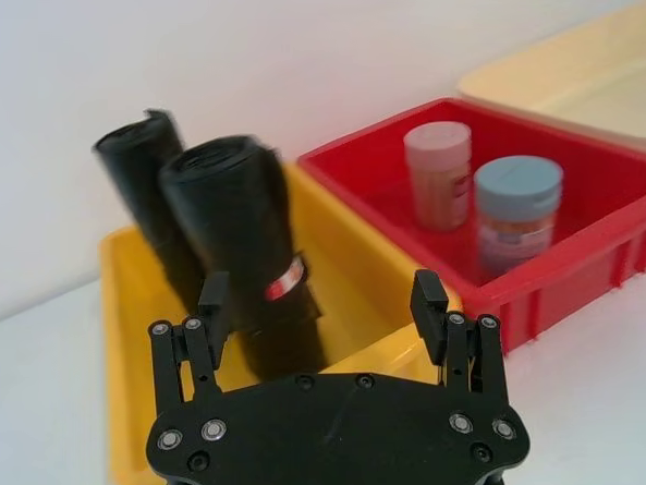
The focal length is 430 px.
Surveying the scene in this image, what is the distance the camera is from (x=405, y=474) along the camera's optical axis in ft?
0.293

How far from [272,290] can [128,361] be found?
0.101 metres

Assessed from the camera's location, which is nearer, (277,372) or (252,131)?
(277,372)

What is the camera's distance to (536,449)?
21.6 cm

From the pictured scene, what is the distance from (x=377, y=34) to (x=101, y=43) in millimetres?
270

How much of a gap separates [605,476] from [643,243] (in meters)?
0.147

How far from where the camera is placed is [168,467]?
91 mm

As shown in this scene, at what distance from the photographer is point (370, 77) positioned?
0.478m

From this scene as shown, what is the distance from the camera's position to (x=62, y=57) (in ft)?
1.141

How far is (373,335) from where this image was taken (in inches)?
11.66

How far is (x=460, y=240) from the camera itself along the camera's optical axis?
36.2 centimetres

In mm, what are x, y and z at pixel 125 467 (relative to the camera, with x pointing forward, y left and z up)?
(177, 83, -95)

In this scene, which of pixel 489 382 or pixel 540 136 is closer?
pixel 489 382

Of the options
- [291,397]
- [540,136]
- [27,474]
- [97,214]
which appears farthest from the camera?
[97,214]

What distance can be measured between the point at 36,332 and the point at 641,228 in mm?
471

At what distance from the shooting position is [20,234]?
0.394 metres

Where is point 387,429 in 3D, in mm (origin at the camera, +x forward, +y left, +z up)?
(98, -15, -43)
